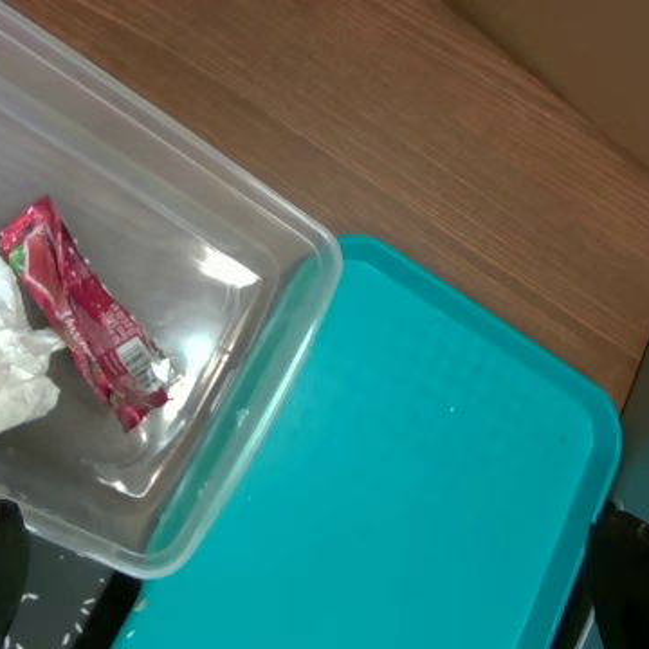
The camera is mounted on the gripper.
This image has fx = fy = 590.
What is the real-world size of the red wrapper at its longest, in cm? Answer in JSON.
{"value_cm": 12.9}
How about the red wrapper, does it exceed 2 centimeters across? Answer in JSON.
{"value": true}
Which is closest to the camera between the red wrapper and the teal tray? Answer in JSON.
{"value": "red wrapper"}
